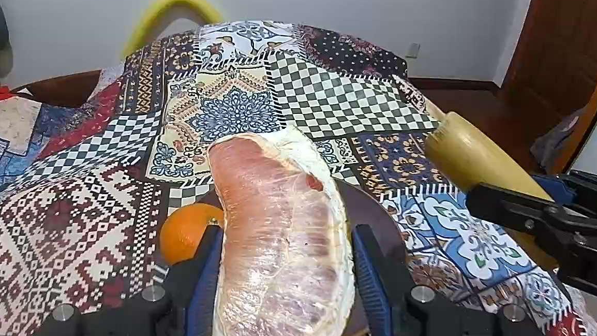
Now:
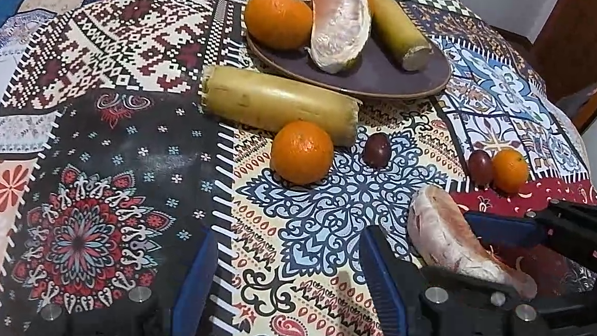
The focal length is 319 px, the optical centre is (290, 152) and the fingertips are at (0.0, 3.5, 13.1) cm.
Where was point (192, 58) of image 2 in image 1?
[116, 301]
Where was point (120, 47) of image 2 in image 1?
[47, 279]
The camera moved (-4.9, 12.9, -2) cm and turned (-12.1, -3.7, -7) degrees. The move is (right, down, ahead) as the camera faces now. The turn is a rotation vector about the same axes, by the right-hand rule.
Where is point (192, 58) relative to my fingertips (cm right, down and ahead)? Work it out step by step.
Same point in image 1: (116, 301)
Lens distortion: too large to triangulate
Depth ~ 24.1 cm
Right of the camera ~ -7.9 cm
Down from the camera ~ -7.6 cm
From the fingertips = (right, down, depth) - fingertips = (-7.9, -7.6, 24.1) - (0.0, 3.5, 13.1) = (-7.9, -11.1, 11.0) cm
Would closing now pinch that exact spot? no
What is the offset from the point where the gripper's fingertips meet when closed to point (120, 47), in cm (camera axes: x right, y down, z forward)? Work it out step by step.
Same point in image 1: (47, 279)
Lens distortion: too large to triangulate
Depth ~ 23.9 cm
Right of the camera ~ -14.8 cm
Down from the camera ~ -9.1 cm
From the fingertips = (right, down, depth) - fingertips = (-14.8, -9.1, 23.9) - (0.0, 3.5, 13.1) = (-14.8, -12.6, 10.8) cm
Would closing now pinch that exact spot? no
